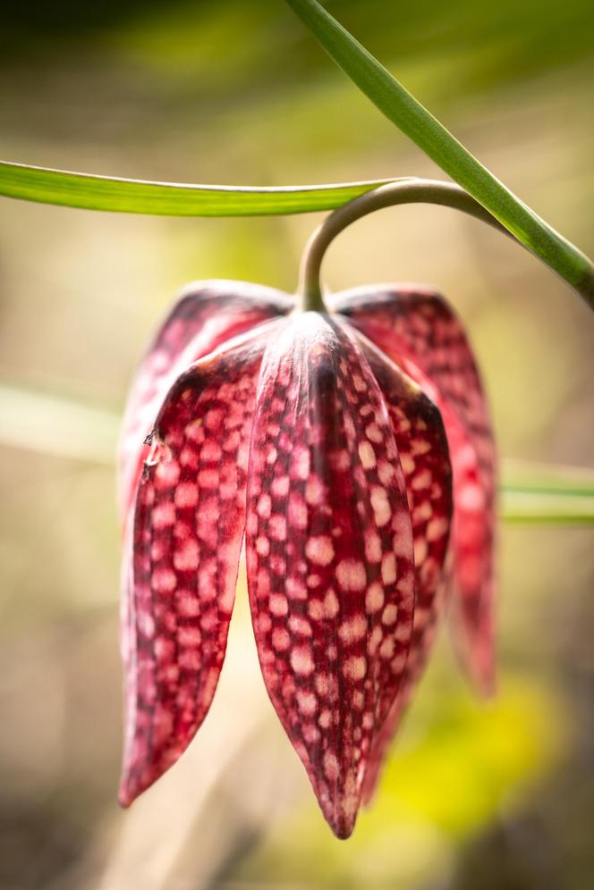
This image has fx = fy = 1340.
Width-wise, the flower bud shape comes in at 3 cm.
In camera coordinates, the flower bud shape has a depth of 10 cm.
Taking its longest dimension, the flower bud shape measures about 4 cm.
